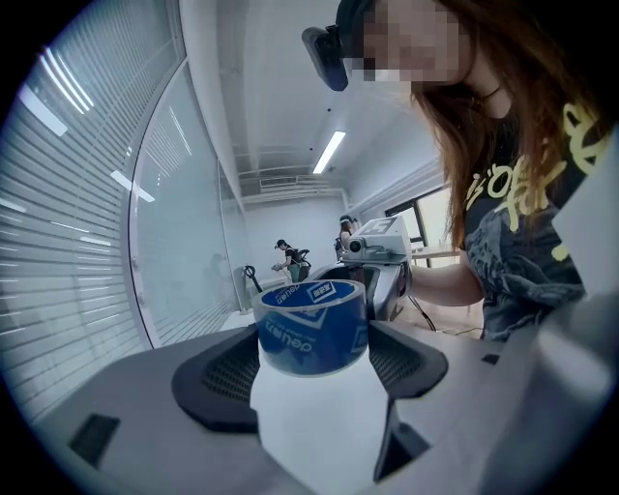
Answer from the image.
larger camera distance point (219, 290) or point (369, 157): point (369, 157)
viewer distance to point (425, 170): 1.79 m
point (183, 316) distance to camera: 0.42 m
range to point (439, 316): 1.57 m
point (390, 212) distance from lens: 3.34 m
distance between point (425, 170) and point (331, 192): 2.45 m
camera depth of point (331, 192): 3.88 m
